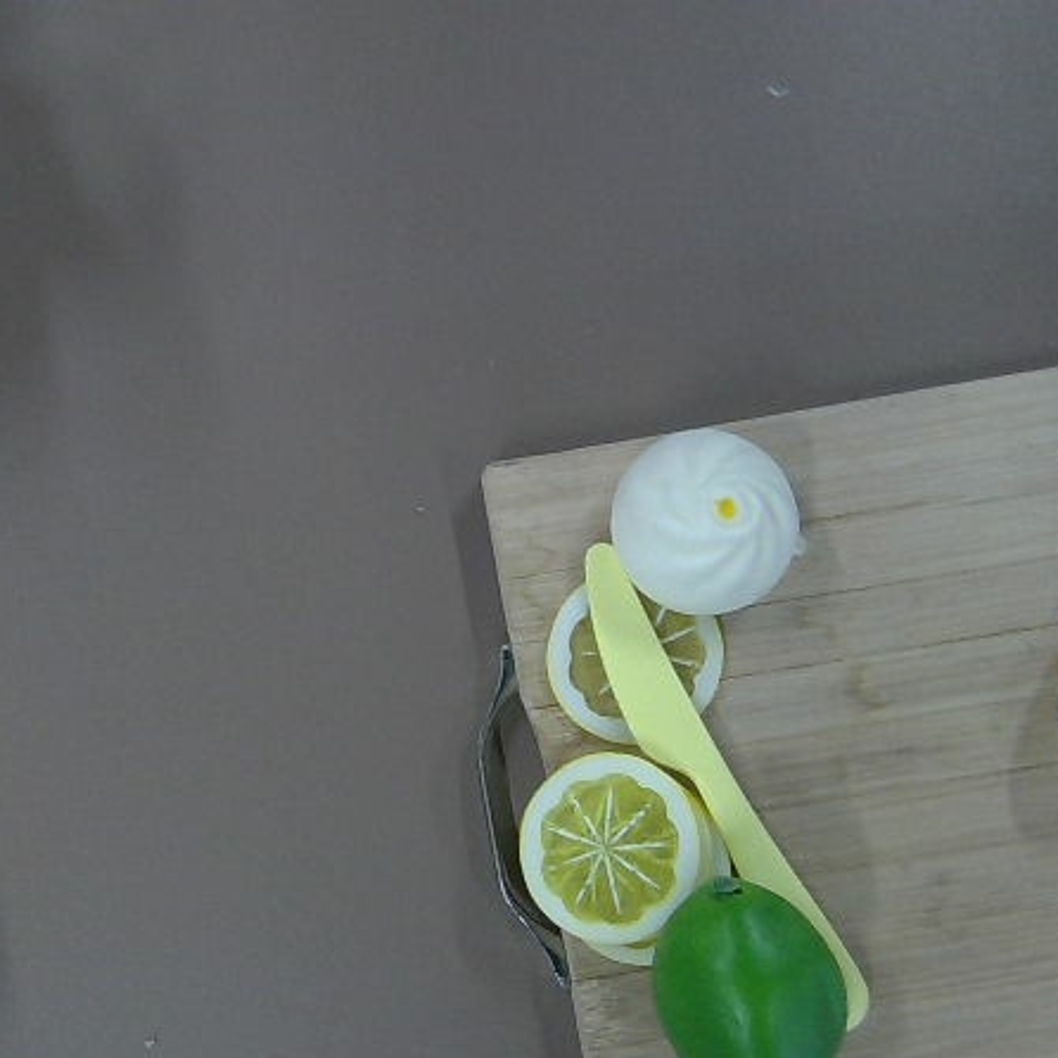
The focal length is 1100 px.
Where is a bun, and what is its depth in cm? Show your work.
Location: (708, 515)
Edges: (639, 456), (771, 589)
Apparent size = sqrt((771 - 639)^2 + (589 - 456)^2) = 187 px
True size: about 5.8 cm
Distance = focal length * true size / apparent size = 1100 * 5.8 / 187 = 34.1 cm
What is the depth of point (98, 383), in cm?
39.8
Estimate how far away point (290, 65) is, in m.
0.406
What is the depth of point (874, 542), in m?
0.368
